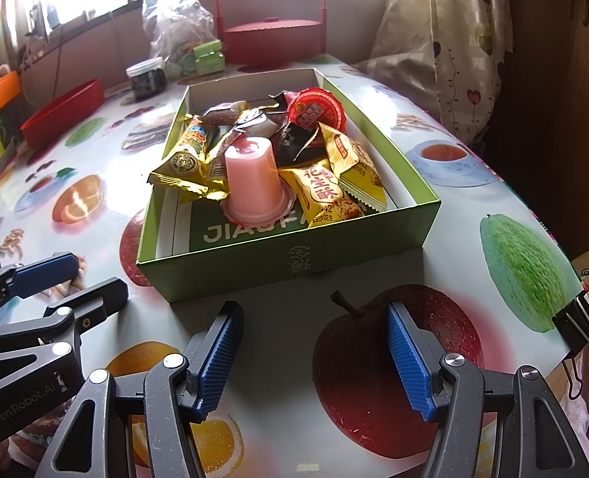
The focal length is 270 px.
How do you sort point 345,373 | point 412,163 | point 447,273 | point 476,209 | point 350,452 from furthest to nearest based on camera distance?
point 412,163 → point 476,209 → point 447,273 → point 345,373 → point 350,452

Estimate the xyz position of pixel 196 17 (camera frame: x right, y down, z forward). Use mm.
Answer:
(-207, -445, 391)

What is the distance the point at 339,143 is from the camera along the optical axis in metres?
0.169

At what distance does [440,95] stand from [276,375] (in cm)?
66.7

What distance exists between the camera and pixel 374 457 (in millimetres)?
81

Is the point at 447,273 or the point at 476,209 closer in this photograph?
the point at 447,273

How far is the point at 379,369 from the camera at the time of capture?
106mm

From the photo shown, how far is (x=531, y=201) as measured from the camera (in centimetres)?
60.7

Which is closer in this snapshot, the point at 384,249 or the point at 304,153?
the point at 384,249

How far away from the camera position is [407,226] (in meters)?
0.127

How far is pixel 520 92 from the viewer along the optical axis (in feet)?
1.556

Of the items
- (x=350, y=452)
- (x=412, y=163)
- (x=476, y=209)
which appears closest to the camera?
(x=350, y=452)

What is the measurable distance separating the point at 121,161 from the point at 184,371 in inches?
9.85

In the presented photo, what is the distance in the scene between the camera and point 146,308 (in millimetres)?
132

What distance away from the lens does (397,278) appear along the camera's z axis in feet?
0.443

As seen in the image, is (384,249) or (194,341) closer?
(194,341)

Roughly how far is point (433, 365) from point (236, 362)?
0.083m

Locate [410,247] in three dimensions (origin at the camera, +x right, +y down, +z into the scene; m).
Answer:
(0.065, 0.005, 0.144)

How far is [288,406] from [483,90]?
0.731m

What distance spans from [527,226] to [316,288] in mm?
166

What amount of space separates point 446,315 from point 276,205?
4.53 inches

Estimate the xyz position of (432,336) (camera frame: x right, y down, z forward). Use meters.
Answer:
(0.049, 0.036, 0.085)

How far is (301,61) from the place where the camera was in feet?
1.441
